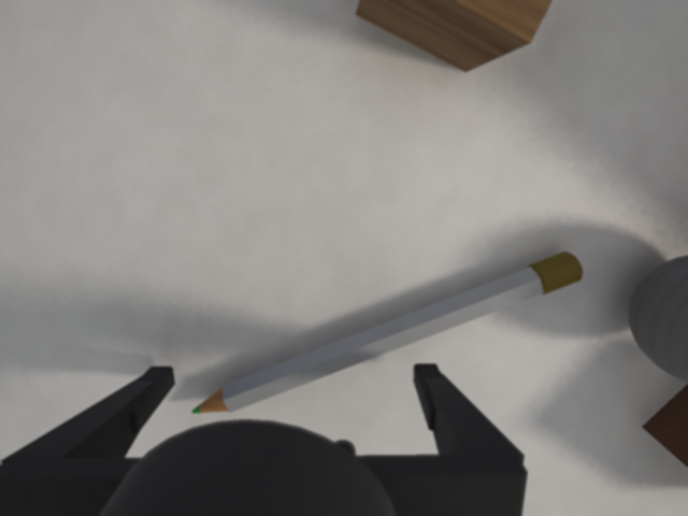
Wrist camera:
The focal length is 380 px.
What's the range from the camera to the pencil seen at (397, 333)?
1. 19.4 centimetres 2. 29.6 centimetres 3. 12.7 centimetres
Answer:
3
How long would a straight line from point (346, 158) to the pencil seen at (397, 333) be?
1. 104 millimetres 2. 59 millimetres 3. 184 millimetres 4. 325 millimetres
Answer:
2
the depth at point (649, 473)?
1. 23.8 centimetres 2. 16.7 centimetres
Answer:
2
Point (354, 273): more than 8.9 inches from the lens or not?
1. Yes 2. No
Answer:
2
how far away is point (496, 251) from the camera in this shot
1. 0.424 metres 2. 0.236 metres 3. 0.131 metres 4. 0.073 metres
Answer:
3
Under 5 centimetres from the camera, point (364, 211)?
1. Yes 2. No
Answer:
2
